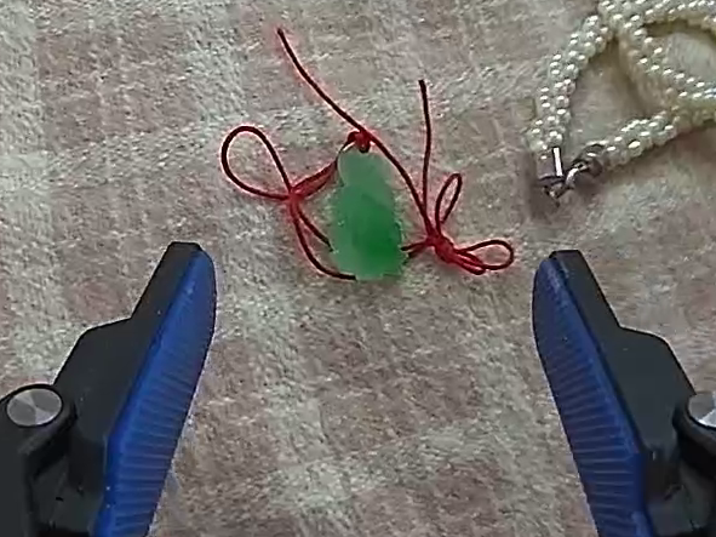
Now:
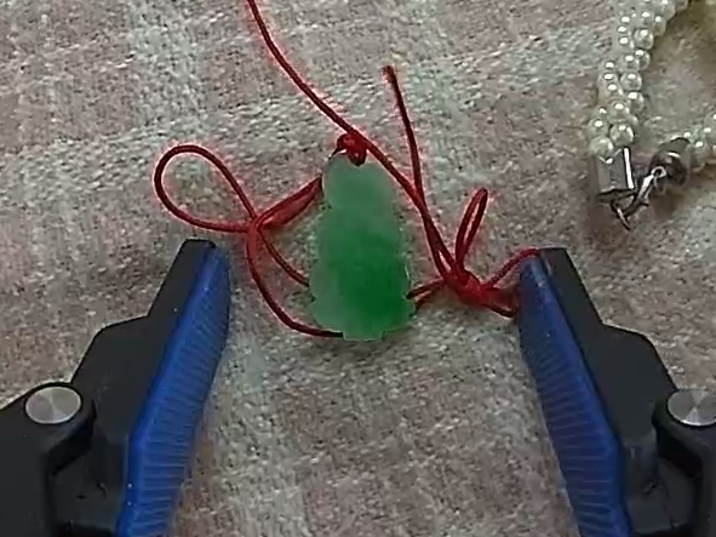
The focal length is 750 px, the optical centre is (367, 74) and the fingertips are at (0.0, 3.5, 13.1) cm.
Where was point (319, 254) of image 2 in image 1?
[334, 219]
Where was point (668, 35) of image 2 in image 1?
[589, 69]
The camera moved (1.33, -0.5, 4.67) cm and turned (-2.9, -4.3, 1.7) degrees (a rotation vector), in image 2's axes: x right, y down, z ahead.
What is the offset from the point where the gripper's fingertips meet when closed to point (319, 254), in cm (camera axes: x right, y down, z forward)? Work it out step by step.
In image 1: (334, 219)
Lens distortion: small
Corrected for the turn = (334, 219) rotated by (2.9, 4.3, -1.7) degrees = (394, 180)
Shift in x = 394 - 319 = 75 px
Pixels from centre = 394 - 367 = 27 px
Depth = (focal length × move right - pixels from centre × move ahead) / shift = (750 × 1.33 - 27 × 4.67) / 75 = (997.5 - 126.09) / 75 = 871.41 / 75 = 11.6 cm
Right of the camera = (x - centre x) × depth / focal length = (319 - 367) × 11.6 / 750 = -0.7 cm
Down from the camera = (y - centre y) × depth / focal length = (254 - 74) × 11.6 / 750 = 2.8 cm
Offset = (right, down, depth) - fingertips = (-0.7, 2.8, 11.6) - (0.0, 3.5, 13.1) = (-0.7, -0.7, -1.5) cm
If I closed now, would that point be between the fingertips? yes
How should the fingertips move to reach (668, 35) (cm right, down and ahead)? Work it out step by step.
In image 1: (589, 69)
Lens distortion: too large to triangulate
Depth by eye ≈ 13.9 cm
Right of the camera ≈ 5.9 cm
Down from the camera ≈ -0.8 cm
Offset = (right, down, depth) - fingertips = (5.9, -0.8, 13.9) - (0.0, 3.5, 13.1) = (5.9, -4.3, 0.8) cm
If I closed now, would that point be between the fingertips? no
